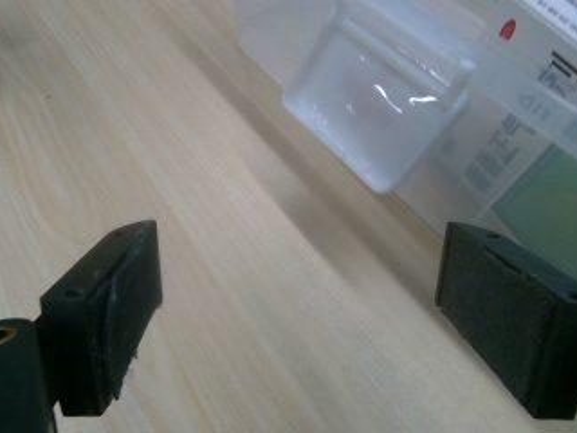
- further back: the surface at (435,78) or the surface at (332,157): the surface at (332,157)
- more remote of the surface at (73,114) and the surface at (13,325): the surface at (73,114)
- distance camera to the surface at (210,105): 25.1 centimeters
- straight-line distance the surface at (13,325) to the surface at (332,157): 19.3 centimeters
